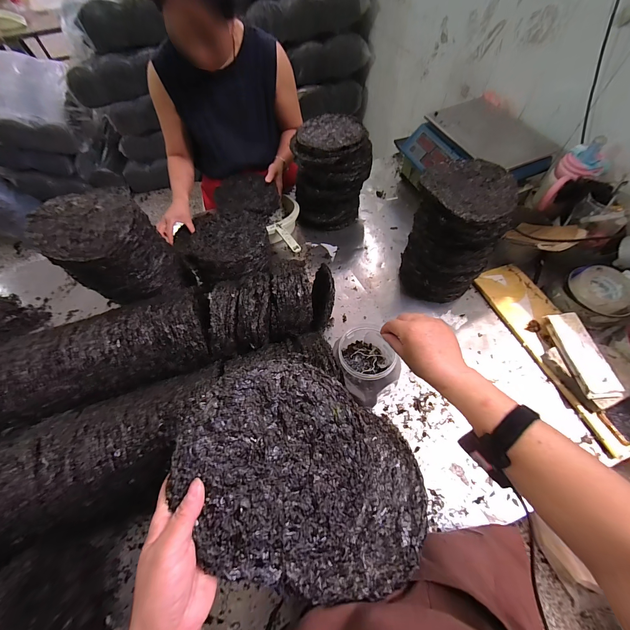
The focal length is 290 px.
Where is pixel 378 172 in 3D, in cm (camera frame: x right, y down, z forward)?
(24.2, -54.6, 110.7)

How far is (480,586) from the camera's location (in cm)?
41.4

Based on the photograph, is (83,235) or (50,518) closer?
(50,518)

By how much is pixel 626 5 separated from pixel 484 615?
1212 millimetres

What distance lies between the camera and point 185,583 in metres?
0.229

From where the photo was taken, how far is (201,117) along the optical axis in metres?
0.865

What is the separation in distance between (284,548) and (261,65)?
108.7cm

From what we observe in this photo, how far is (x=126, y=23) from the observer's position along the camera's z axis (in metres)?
1.447

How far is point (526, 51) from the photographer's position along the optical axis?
2.914ft

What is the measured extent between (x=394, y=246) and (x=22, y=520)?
101.4cm

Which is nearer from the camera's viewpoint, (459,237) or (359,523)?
(359,523)

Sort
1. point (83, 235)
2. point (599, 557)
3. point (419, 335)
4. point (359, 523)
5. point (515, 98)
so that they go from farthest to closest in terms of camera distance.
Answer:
point (515, 98), point (83, 235), point (419, 335), point (359, 523), point (599, 557)

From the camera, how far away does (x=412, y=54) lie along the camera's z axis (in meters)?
1.323

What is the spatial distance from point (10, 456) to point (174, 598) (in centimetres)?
45.5

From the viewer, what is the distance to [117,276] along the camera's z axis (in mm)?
648

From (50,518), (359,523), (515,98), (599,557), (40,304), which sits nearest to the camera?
(599,557)

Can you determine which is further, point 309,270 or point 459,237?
point 309,270

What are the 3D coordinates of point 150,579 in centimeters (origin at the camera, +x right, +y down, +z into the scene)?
(-12.7, 20.4, 22.3)

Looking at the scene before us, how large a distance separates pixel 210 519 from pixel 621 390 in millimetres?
833

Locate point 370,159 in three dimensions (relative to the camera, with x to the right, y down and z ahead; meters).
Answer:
(0.160, -0.450, 0.832)

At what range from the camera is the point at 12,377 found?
21.71 inches

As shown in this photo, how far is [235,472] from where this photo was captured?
28.0cm

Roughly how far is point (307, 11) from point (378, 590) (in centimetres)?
205.1
